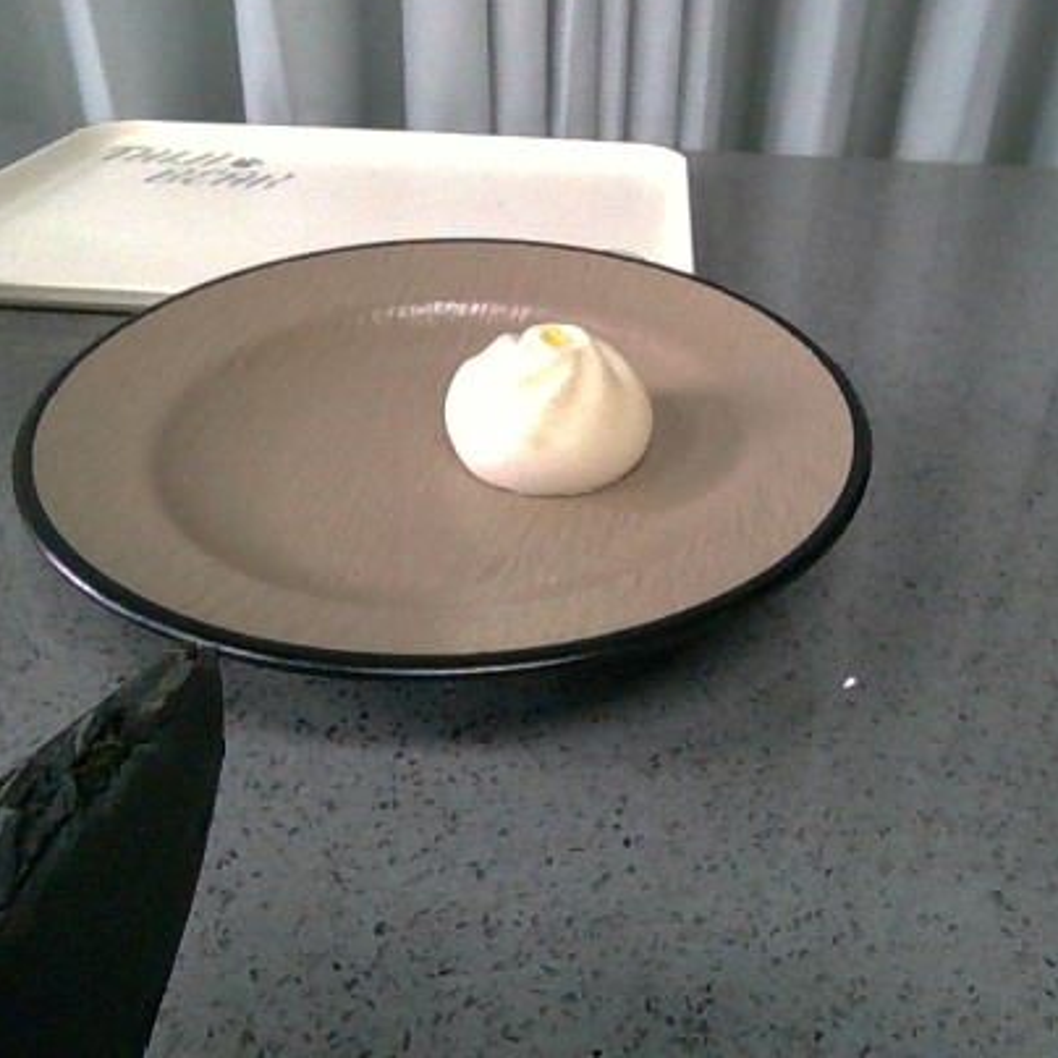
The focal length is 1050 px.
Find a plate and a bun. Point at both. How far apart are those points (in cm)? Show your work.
Plate: pixel (250, 509), depth ≈ 28.0 cm
Bun: pixel (548, 407), depth ≈ 27.4 cm
Offset across the image ≈ 8.4 cm
Depth offset = 28.0 - 27.4 = 0.6 cm
Total distance = √(offset across the image² + depth offset²) = √(8.4² + 0.6²) = 8.4 cm
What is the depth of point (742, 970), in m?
0.19
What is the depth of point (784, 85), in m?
0.69
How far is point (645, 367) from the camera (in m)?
0.34
